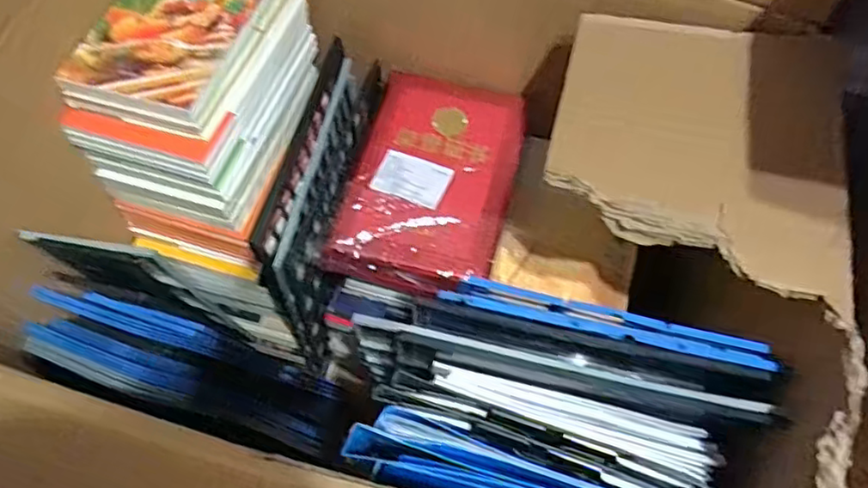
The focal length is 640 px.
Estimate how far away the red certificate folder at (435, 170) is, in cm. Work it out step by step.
Edge pixels: (454, 83), (398, 290)
True span ≈ 21.4 cm
Span in pixels = √((454 - 398)² + (290 - 83)²) = 214 px
Distance = focal length · true span / span in pixels = 640 · 21.4 / 214 = 64.0 cm
